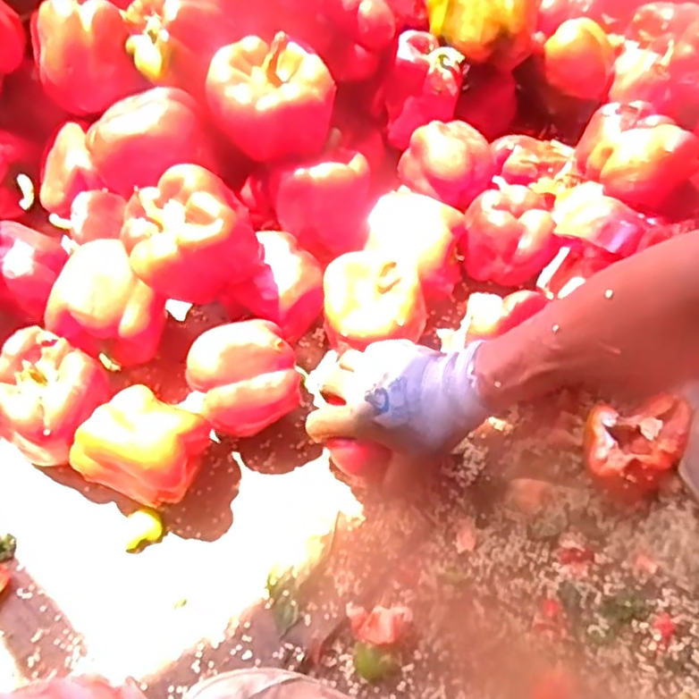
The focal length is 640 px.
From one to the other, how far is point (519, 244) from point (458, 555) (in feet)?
0.984

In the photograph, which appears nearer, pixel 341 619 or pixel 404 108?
pixel 341 619

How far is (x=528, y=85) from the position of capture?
2.533 ft

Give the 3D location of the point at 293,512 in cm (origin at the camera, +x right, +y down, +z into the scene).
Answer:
(-4.9, 14.4, 56.8)

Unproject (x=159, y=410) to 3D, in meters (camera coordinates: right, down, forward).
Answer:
(-0.156, 0.050, 0.528)

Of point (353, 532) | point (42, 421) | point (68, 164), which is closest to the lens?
point (42, 421)

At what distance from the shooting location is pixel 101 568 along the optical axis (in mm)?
541

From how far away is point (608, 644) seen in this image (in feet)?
1.793

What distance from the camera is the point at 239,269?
22.17 inches

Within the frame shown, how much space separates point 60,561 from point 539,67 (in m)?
0.711

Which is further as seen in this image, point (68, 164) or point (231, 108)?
point (68, 164)

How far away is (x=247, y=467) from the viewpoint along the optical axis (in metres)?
0.588

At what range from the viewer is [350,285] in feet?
1.979

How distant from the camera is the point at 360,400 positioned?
516mm

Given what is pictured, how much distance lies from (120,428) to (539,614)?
383 millimetres

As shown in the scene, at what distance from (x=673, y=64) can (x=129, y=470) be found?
0.707 metres

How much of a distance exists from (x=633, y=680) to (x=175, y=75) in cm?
66.5

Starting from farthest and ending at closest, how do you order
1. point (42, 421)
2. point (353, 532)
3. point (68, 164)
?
point (68, 164), point (353, 532), point (42, 421)

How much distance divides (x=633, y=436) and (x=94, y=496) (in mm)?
497

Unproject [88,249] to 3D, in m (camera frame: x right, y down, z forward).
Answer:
(-0.229, -0.087, 0.563)

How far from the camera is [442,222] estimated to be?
24.29 inches

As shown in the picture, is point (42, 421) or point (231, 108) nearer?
point (42, 421)

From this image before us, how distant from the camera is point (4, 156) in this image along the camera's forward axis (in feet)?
2.079
